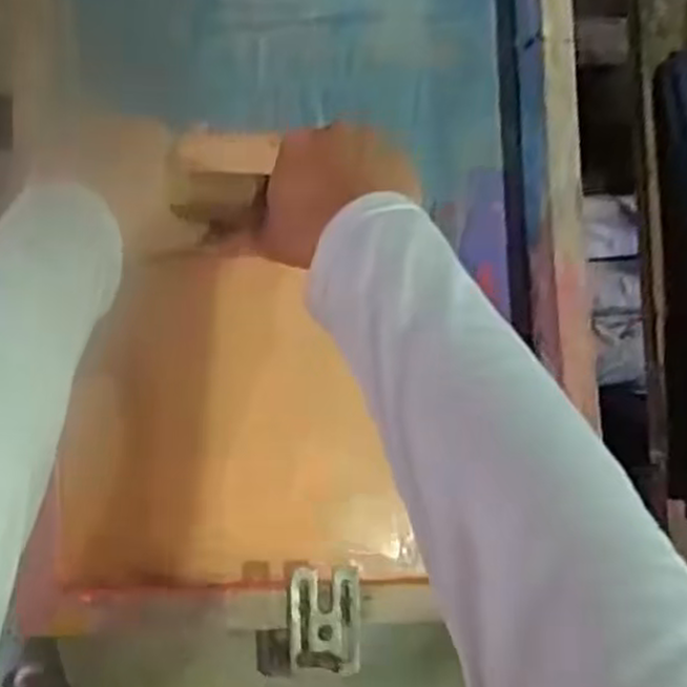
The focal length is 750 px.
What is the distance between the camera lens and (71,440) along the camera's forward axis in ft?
1.759

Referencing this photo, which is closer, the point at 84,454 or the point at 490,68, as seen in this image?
the point at 84,454

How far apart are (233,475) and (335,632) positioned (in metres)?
0.143

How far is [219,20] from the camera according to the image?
67.4 centimetres

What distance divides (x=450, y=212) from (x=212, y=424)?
26.6cm

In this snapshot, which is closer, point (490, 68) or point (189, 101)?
point (189, 101)

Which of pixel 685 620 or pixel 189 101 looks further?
pixel 189 101

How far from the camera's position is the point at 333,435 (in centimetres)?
59.3

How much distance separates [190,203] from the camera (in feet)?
1.686

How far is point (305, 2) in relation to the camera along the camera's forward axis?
2.327 feet

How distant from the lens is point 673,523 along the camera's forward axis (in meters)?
0.736

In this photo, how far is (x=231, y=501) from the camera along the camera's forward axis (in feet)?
1.878

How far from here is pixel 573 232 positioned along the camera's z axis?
68.8 cm

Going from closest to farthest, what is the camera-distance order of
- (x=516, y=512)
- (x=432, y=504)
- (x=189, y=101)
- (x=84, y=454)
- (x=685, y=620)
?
(x=685, y=620) < (x=516, y=512) < (x=432, y=504) < (x=84, y=454) < (x=189, y=101)

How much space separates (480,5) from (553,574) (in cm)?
59.5

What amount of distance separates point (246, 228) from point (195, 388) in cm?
12.7

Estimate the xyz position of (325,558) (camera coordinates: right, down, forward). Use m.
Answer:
(-0.016, 0.169, 0.575)

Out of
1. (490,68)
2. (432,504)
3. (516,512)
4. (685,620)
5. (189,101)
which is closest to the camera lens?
(685,620)

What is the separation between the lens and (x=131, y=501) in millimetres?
545

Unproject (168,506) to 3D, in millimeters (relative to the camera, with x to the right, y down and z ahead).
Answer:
(-136, 127, 557)

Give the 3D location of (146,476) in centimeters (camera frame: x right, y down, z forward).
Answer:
(-15.3, 10.3, 55.7)

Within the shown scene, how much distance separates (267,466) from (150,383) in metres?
0.112

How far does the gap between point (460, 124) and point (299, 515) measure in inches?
14.08
